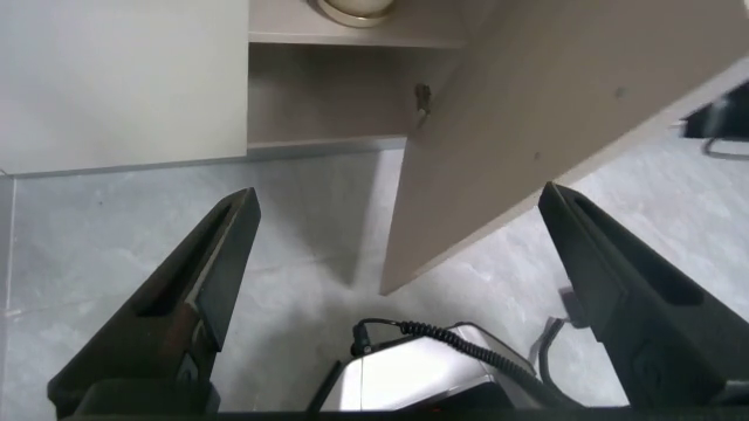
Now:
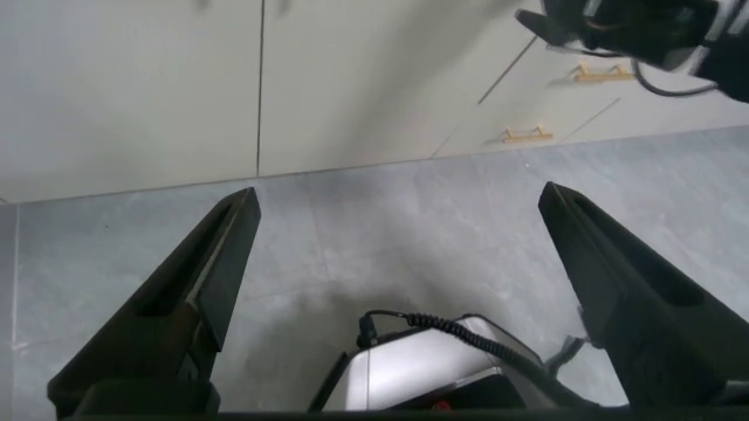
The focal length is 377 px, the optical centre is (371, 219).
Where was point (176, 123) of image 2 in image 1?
[169, 93]
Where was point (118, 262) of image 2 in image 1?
[111, 236]
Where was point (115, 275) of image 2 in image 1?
[107, 248]
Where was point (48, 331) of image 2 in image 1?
[41, 300]
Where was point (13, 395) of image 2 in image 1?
[6, 360]
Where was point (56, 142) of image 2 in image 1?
[55, 107]
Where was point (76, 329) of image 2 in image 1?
[69, 298]
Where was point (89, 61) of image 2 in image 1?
[89, 24]
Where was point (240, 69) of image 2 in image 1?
[230, 39]
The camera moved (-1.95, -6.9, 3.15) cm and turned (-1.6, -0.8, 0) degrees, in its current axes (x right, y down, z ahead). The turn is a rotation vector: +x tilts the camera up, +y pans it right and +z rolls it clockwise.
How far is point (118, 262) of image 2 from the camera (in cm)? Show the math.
Same point in image 1: (111, 236)
Lens distortion: small
Corrected for the turn = (111, 236) rotated by (1.6, 0.8, 0) degrees = (119, 225)
Shift in y = 225 - 262 = -37 px
Pixels from centre = 225 - 219 = 6 px
Depth = (focal length * move down - pixels from centre * move ahead) / shift = (377 * (-6.9) - 6 * 3.15) / (-37) = (-2601.3 - 18.9) / (-37) = -2620.2 / (-37) = 70.8 cm
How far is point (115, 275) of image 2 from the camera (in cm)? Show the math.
Same point in image 1: (107, 248)
Lens distortion: small
Corrected for the turn = (107, 248) rotated by (1.6, 0.8, 0) degrees = (115, 237)
Shift in y = 237 - 275 = -38 px
Pixels from centre = 237 - 219 = 18 px
Depth = (focal length * move down - pixels from centre * move ahead) / shift = (377 * (-6.9) - 18 * 3.15) / (-38) = (-2601.3 - 56.7) / (-38) = -2658 / (-38) = 69.9 cm
